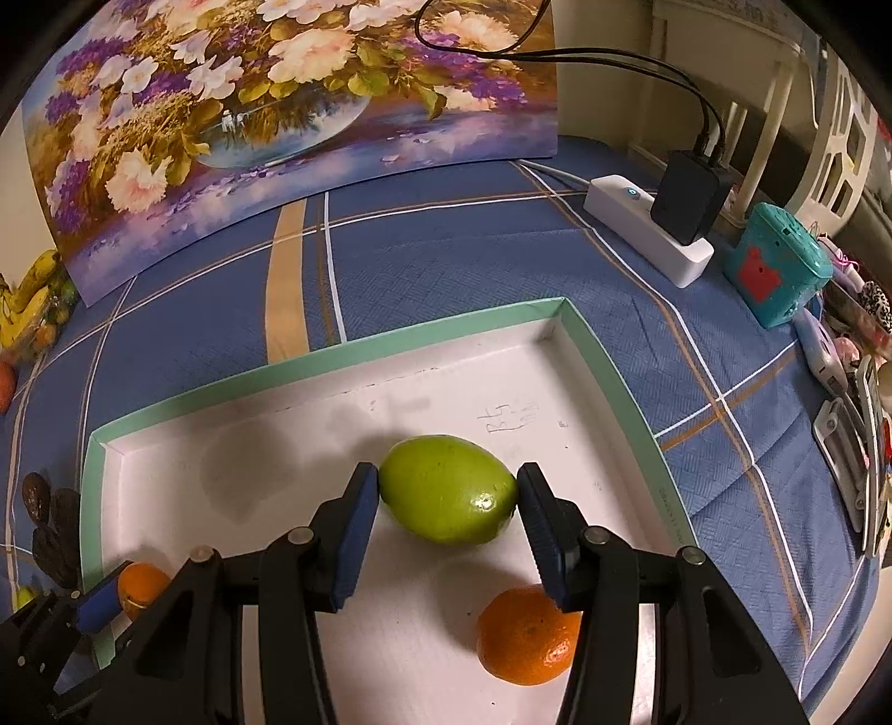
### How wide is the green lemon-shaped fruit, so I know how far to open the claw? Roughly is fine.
Something like 5 cm.

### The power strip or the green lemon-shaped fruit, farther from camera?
The power strip is further.

